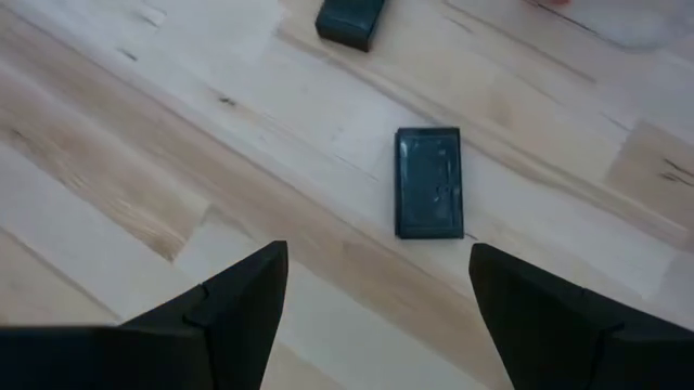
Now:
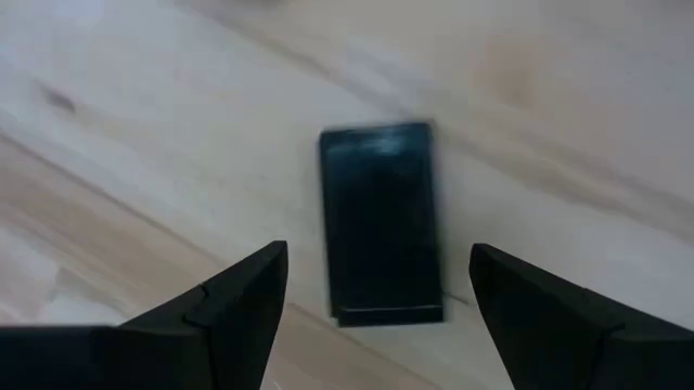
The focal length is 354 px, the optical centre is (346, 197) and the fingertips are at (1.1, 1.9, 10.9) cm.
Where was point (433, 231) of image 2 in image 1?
[460, 187]
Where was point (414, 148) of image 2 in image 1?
[450, 142]
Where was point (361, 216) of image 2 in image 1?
[418, 177]
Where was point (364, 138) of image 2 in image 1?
[422, 134]
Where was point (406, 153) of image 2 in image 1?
[445, 144]
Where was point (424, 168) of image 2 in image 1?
[455, 153]
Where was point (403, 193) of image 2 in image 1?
[443, 166]
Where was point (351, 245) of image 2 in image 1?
[411, 192]
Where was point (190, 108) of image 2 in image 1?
[308, 111]
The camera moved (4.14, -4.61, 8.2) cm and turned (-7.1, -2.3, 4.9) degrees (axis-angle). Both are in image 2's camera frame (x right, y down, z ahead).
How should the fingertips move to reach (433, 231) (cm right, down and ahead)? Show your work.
Match in image 1: (460, 187)
Lens distortion: small
Without the rotation = (460, 187) rotated by (7.1, 2.3, -4.9) degrees = (474, 132)
Shift in y = 132 - 231 = -99 px
Pixels from centre = 132 - 197 = -65 px
Depth = (focal length * move down - pixels from centre * move ahead) / shift = (354 * (-4.61) - (-65) * 8.2) / (-99) = (-1631.94 - (-533)) / (-99) = -1098.94 / (-99) = 11.1 cm
Right of the camera = (x - centre x) * depth / focal length = (433 - 346) * 11.1 / 354 = 2.7 cm
Down from the camera = (y - centre y) * depth / focal length = (231 - 197) * 11.1 / 354 = 1.1 cm
From the fingertips = (right, down, depth) - fingertips = (2.7, 1.1, 11.1) - (1.1, 1.9, 10.9) = (1.6, -0.8, 0.2) cm
Would the fingertips close on that exact spot? yes
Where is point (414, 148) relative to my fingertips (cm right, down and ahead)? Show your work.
Match in image 1: (450, 142)
Lens distortion: small
Without the rotation = (450, 142) rotated by (7.1, 2.3, -4.9) degrees = (462, 85)
Shift in y = 85 - 148 = -63 px
Pixels from centre = 85 - 197 = -112 px
Depth = (focal length * move down - pixels from centre * move ahead) / shift = (354 * (-4.61) - (-112) * 8.2) / (-63) = (-1631.94 - (-918.4)) / (-63) = -713.54 / (-63) = 11.3 cm
Right of the camera = (x - centre x) * depth / focal length = (414 - 346) * 11.3 / 354 = 2.2 cm
Down from the camera = (y - centre y) * depth / focal length = (148 - 197) * 11.3 / 354 = -1.6 cm
From the fingertips = (right, down, depth) - fingertips = (2.2, -1.6, 11.3) - (1.1, 1.9, 10.9) = (1.1, -3.5, 0.4) cm
Would the fingertips close on that exact spot? no
